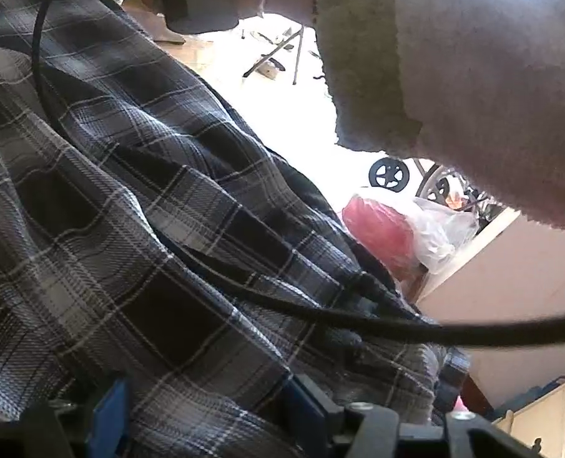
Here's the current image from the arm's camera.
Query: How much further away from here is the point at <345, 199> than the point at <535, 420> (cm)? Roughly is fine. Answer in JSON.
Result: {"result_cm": 77}
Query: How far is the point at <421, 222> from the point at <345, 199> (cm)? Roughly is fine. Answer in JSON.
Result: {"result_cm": 34}
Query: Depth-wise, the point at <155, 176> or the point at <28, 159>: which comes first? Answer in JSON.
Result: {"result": "point at <28, 159>"}
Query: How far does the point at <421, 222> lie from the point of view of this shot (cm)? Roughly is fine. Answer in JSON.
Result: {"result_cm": 142}
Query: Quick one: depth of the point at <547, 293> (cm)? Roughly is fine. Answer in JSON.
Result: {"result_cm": 105}
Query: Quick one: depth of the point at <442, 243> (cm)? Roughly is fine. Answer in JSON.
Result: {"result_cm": 139}
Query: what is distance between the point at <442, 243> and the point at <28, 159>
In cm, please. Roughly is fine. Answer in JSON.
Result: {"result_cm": 137}
